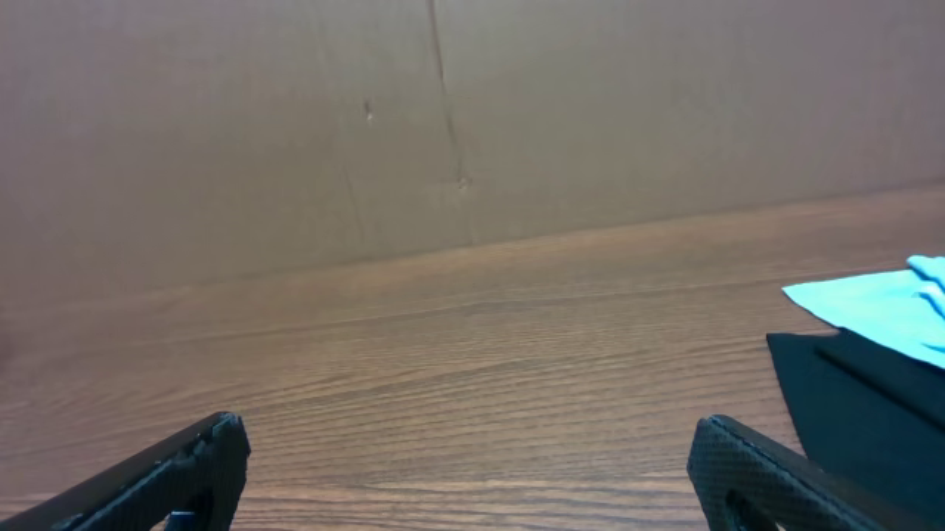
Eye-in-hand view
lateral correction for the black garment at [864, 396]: right
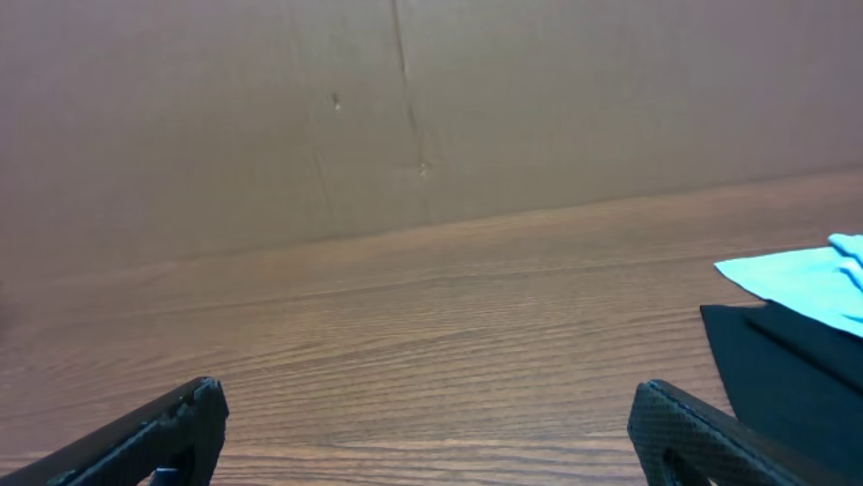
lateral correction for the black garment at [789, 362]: right
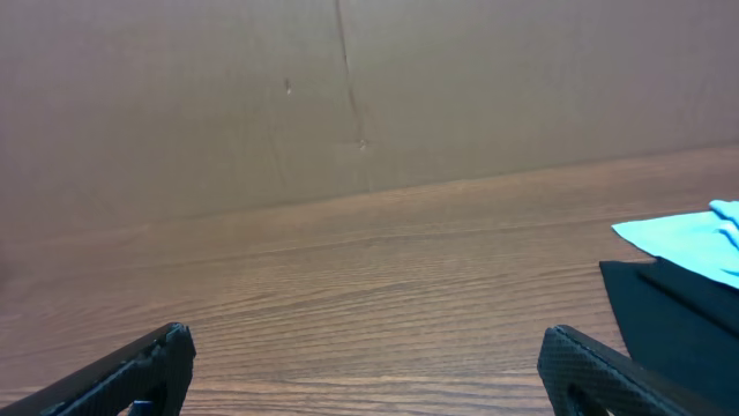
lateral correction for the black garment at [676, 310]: right
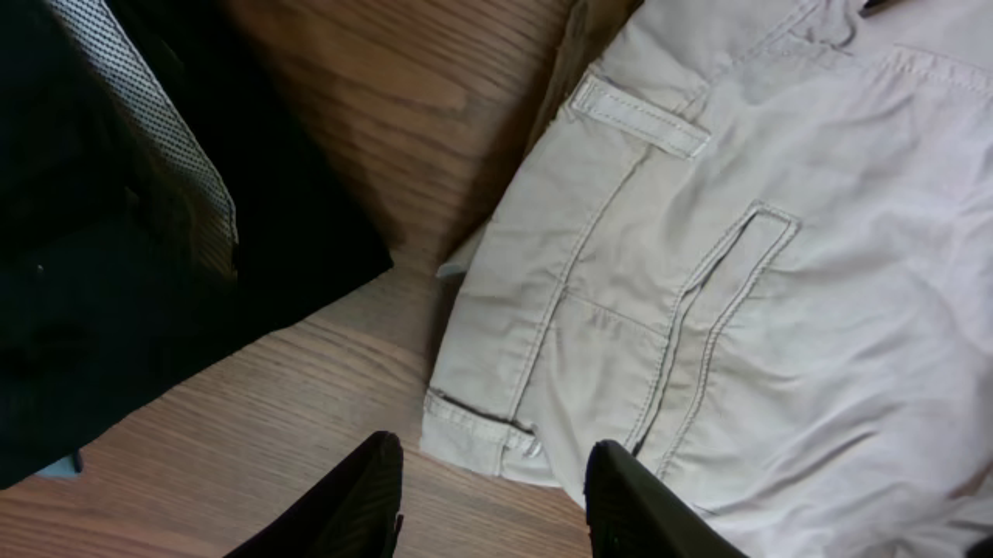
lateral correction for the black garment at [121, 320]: left
